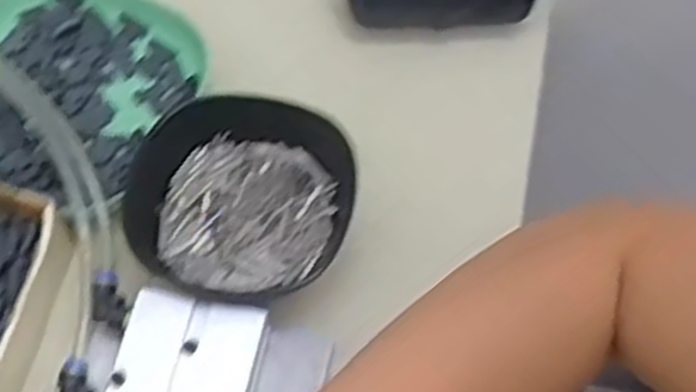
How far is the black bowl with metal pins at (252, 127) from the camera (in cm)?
46.6
